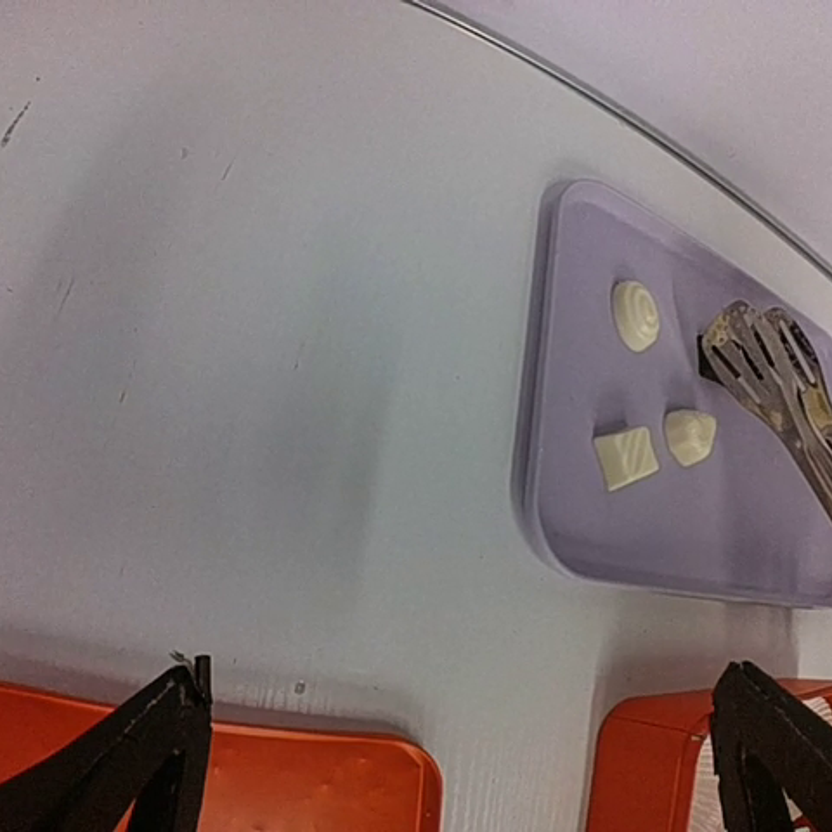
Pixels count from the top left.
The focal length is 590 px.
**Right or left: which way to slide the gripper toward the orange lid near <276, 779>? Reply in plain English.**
With the gripper as reference, the orange lid near <276, 779> sits to the left.

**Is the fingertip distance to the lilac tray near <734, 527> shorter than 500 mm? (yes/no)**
yes

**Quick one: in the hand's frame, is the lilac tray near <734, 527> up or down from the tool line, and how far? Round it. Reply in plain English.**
The TCP, moving up or down in the end effector's frame to center on the lilac tray near <734, 527>, needs to go 0.11 m down.

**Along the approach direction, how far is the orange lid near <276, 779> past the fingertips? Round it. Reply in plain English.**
The fingertips would draw even with the orange lid near <276, 779> after a forward move of 0.04 m.

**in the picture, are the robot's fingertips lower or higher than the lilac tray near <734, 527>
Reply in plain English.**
In the picture, the robot's fingertips appear lower than the lilac tray near <734, 527>.

